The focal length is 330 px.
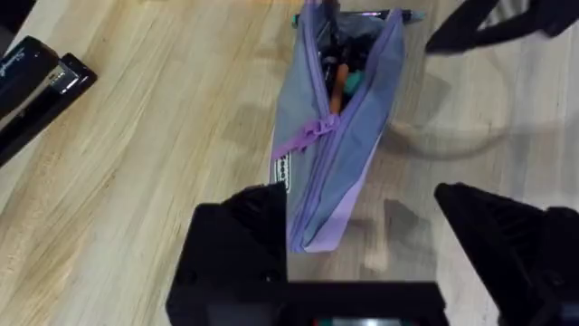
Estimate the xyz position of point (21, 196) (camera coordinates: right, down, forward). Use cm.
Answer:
(-26.2, 3.0, 32.4)

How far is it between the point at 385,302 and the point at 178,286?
61 millimetres

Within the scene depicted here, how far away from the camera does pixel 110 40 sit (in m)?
0.370

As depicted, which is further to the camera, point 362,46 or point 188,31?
point 188,31

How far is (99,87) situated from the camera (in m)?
0.355

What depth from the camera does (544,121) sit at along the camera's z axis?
1.101ft

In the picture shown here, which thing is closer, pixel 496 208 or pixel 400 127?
pixel 496 208

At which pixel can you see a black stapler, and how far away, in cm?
[41, 81], 31.6 cm

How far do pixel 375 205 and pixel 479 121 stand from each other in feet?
0.459

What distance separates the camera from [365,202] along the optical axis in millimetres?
316

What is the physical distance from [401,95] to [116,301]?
0.340 m

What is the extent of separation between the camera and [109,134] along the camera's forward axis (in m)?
0.340

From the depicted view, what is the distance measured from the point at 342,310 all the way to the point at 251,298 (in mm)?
26

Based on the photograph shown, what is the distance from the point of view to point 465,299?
0.293m

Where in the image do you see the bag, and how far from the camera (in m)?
(339, 127), 0.237 m

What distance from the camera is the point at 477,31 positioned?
0.186m

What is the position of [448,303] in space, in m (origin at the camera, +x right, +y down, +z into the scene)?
(0.143, 0.122, 0.292)

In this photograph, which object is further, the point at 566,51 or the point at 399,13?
the point at 566,51

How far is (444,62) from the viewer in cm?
35.5
